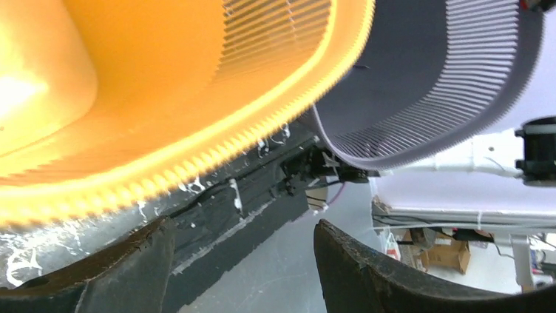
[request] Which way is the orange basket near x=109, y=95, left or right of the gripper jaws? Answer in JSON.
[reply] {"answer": "left"}
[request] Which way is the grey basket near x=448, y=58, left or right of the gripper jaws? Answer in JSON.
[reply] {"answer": "right"}
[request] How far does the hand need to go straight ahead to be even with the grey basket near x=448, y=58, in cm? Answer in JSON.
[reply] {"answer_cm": 26.0}
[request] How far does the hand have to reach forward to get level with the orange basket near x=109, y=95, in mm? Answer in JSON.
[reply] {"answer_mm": 200}
